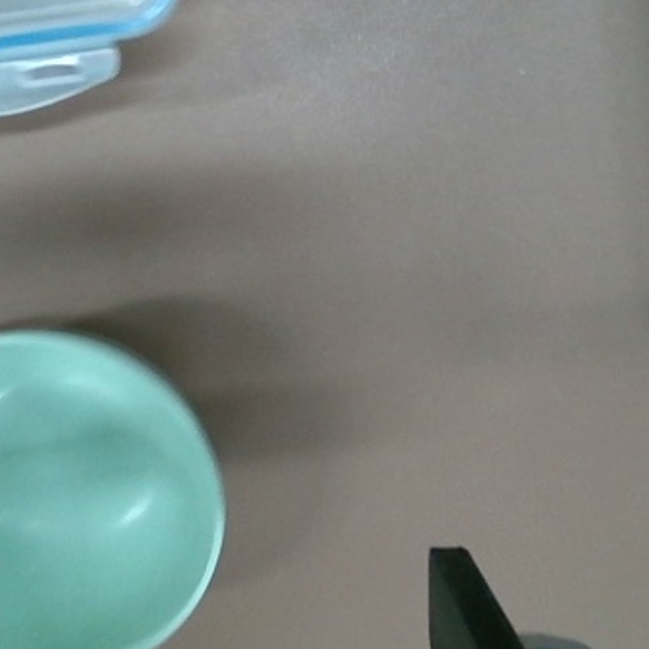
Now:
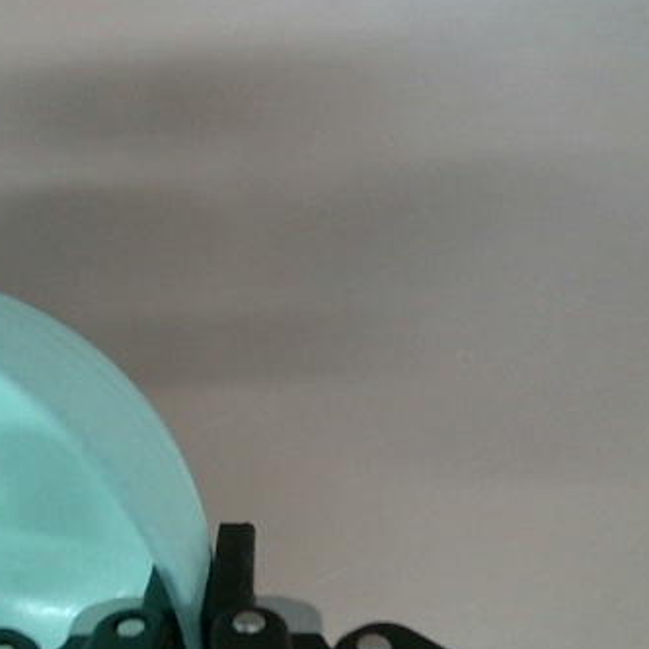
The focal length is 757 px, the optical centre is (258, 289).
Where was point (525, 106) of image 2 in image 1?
[263, 242]
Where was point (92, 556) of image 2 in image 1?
out of view
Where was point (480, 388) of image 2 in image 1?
[269, 506]
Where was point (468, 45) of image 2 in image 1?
[202, 193]
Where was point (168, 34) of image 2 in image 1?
out of view
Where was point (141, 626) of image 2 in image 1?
on the gripper
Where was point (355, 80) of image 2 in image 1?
[105, 232]
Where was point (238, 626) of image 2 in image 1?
on the gripper
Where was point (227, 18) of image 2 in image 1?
out of view
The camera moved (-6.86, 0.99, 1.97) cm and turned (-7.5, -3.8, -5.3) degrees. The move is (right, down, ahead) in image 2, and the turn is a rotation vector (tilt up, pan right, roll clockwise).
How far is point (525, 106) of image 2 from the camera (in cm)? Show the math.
Same point in image 1: (263, 242)
Lens distortion: small
With the camera's turn undone = (263, 242) rotated by (7.5, 3.8, 5.3) degrees = (323, 144)
Shift in x = 323 - 525 = -202 px
Pixels from centre = 323 - 258 = 65 px
Depth = (focal length × move right - pixels from centre × move ahead) / shift = (757 × (-6.86) - 65 × 1.97) / (-202) = (-5193.02 - 128.05) / (-202) = -5321.07 / (-202) = 26.3 cm
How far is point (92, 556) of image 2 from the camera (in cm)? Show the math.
Same point in image 1: out of view, so can't triangulate
Estimated depth ≈ 18.4 cm
